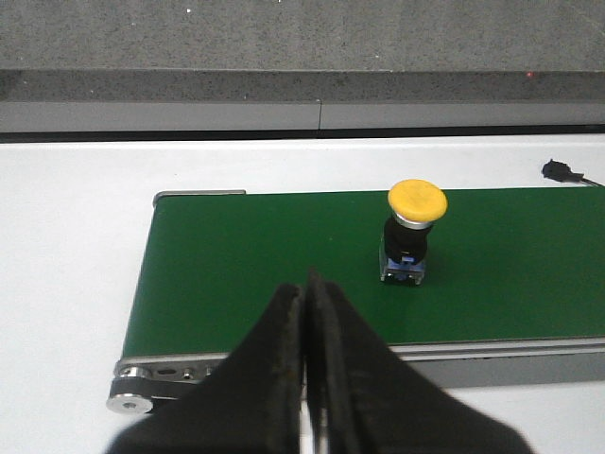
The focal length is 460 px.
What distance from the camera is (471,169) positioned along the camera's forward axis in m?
0.55

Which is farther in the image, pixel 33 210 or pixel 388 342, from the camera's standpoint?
pixel 33 210

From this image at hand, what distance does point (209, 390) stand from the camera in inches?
2.75

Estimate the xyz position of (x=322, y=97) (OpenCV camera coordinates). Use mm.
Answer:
(22, -125, 538)

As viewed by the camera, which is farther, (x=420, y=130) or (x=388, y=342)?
(x=420, y=130)

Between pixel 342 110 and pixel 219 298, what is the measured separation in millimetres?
316

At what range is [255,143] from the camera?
575 millimetres

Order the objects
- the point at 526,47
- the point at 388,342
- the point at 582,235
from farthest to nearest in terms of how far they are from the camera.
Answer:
the point at 526,47, the point at 582,235, the point at 388,342

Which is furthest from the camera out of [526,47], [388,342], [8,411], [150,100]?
[526,47]

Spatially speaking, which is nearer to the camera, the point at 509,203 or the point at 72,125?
the point at 509,203

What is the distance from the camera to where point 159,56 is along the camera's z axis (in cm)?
52.0

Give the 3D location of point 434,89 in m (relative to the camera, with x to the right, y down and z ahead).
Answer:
(0.151, -0.134, 0.537)

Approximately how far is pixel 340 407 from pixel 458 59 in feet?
1.78

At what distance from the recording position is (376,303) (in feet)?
1.10

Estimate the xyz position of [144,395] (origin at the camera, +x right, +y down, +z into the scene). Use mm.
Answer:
(-97, 115, 283)

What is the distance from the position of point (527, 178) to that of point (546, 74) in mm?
120

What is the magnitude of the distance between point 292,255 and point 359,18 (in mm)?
391

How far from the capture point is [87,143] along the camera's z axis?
560mm

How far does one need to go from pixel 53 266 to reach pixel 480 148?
492mm

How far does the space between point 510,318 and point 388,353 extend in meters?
0.28

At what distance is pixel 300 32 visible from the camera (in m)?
0.58

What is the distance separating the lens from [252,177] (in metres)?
0.53

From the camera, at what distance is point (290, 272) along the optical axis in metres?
0.35
